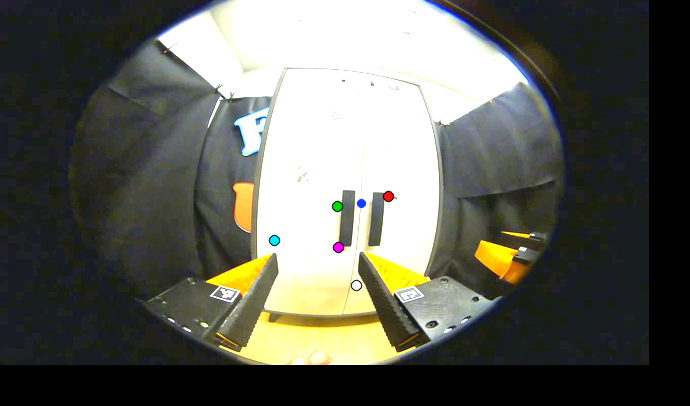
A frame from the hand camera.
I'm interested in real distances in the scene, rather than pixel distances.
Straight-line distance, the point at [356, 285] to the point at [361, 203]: 25.2 cm.
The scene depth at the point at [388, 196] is 36.7 cm.
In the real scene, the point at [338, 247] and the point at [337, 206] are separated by 11.2 cm, point to point.
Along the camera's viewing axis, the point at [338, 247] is 35.5 cm out.
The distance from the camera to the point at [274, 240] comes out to 35.2 cm.
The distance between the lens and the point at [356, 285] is 34.5 cm.
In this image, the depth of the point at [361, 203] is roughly 36.4 cm.
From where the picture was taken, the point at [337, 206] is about 36.4 cm away.
